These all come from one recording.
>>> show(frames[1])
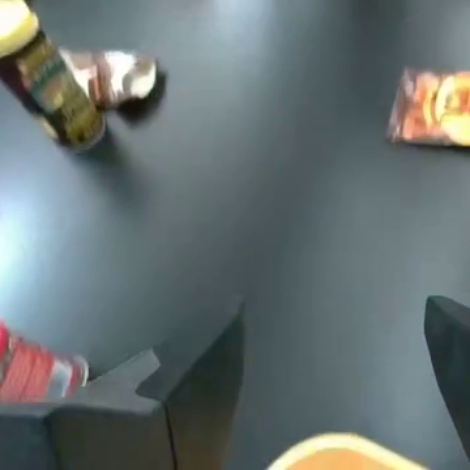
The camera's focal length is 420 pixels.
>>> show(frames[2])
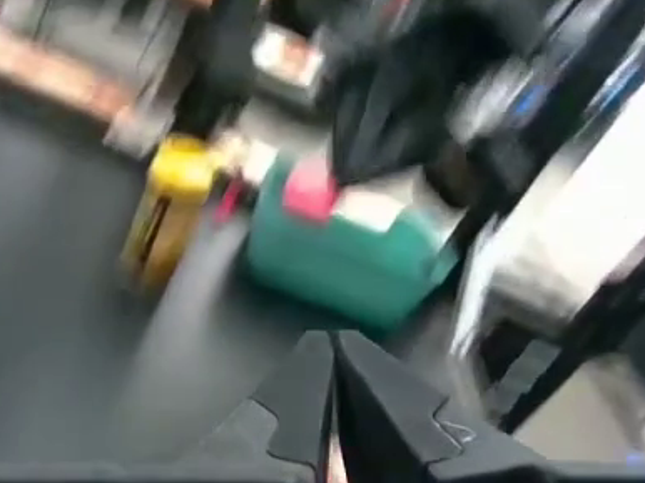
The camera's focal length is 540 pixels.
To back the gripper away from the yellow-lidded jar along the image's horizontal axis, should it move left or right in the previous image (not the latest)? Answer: right
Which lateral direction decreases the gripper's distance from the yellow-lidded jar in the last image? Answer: left
